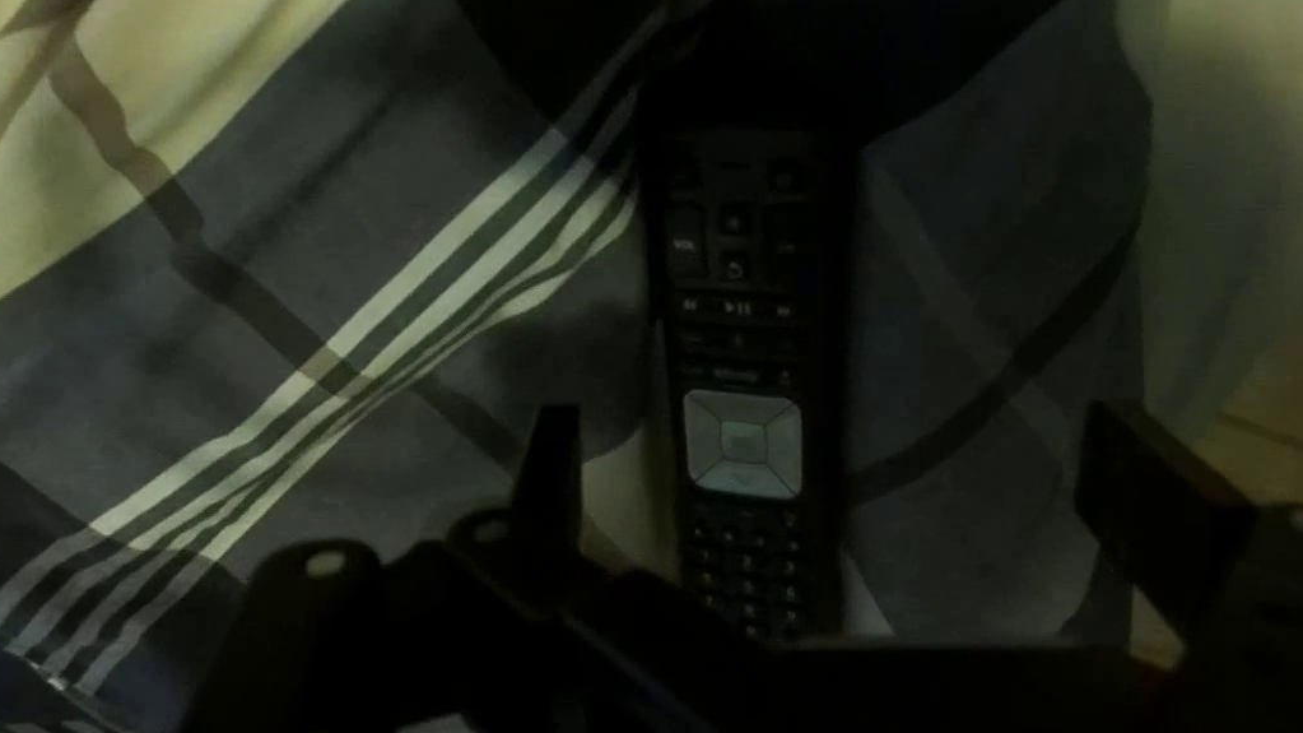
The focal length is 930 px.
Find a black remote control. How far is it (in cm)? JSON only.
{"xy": [748, 188], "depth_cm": 22.9}
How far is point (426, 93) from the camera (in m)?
0.20
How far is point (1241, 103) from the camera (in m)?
0.31
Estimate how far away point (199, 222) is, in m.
0.20
